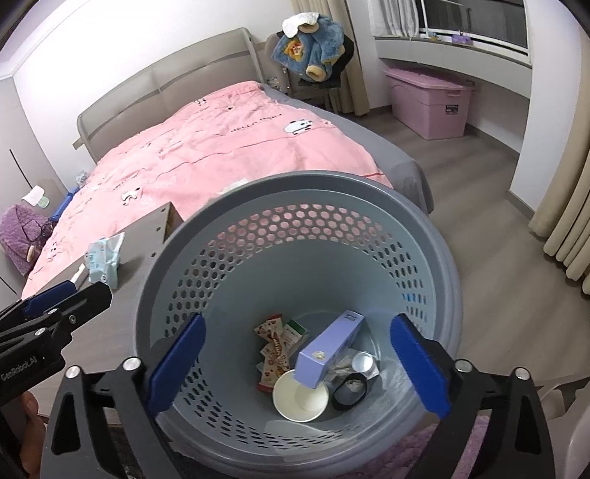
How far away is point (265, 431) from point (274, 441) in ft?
0.125

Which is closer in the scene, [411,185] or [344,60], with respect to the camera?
[411,185]

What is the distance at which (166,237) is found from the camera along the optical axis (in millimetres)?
287

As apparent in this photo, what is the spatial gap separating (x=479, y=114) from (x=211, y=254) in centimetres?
210.7

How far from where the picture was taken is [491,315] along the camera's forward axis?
0.606 m

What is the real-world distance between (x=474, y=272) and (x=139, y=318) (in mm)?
1019

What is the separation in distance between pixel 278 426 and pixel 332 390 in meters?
0.107

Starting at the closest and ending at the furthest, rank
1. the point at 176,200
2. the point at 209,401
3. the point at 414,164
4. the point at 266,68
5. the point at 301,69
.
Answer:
the point at 209,401
the point at 176,200
the point at 414,164
the point at 301,69
the point at 266,68

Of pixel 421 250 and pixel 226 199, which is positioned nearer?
pixel 421 250

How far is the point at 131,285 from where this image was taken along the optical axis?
0.234 m

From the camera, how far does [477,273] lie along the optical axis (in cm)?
73.0

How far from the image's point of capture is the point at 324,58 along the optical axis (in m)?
1.059

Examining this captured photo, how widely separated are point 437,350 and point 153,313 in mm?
217

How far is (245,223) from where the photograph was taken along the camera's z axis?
271 millimetres

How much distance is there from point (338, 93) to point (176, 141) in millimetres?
1452

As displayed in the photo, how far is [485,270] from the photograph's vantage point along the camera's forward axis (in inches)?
28.58

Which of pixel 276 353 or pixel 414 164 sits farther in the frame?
pixel 414 164

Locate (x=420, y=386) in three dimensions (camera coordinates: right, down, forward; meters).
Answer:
(0.048, 0.056, 0.069)

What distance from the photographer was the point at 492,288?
0.668 meters

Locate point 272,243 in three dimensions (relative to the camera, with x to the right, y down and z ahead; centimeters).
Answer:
(-2.8, 0.5, 29.8)

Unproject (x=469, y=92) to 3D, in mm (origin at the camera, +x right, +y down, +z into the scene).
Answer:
(1236, -1072, 1116)

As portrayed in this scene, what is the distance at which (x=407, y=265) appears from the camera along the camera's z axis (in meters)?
0.191

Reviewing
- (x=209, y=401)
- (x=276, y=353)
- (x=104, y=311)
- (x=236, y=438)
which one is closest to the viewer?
(x=236, y=438)
